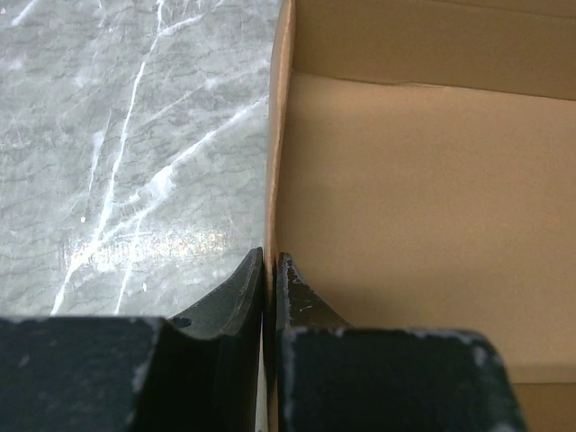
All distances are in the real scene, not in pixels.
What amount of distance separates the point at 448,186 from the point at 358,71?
88 mm

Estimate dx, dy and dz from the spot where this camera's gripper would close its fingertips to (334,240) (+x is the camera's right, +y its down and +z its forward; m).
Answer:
(0.033, -0.005, 0.049)

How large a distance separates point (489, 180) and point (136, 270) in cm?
21.3

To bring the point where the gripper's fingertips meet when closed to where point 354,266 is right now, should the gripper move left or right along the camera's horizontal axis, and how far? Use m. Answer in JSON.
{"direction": "right", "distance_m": 0.044}

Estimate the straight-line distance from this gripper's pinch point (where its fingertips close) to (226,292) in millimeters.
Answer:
53

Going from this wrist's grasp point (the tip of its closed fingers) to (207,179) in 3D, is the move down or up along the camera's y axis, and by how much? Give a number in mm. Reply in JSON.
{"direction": "up", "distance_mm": 40}

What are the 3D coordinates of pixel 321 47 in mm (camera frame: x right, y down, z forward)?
(19, -95, 195)

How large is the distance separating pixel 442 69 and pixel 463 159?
0.182 feet

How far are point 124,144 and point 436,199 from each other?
0.184m

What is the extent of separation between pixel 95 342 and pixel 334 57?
204 mm

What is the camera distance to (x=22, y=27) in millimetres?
206

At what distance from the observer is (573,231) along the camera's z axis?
21.5 centimetres

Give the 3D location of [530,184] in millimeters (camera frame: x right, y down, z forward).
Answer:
(152, -21, 217)

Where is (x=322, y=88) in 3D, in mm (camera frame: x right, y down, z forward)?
(22, -79, 214)

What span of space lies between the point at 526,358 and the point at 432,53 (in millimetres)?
179

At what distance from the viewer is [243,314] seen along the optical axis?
83mm

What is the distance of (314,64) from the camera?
206mm

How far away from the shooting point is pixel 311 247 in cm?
19.6

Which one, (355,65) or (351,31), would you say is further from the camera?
(355,65)

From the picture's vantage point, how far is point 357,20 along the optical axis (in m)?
0.180

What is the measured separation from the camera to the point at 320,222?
0.199 m

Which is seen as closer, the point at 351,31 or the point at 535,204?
the point at 351,31

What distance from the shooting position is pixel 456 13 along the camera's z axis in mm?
176

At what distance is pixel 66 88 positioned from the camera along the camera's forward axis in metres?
0.202
